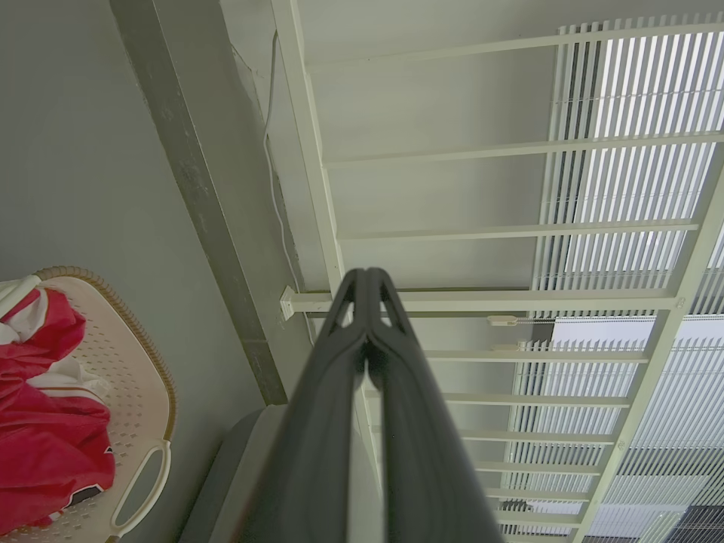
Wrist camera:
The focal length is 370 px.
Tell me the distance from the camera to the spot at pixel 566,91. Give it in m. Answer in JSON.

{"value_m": 0.771}

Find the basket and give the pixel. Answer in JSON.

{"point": [138, 362]}

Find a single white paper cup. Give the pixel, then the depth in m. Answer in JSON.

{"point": null, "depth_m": null}

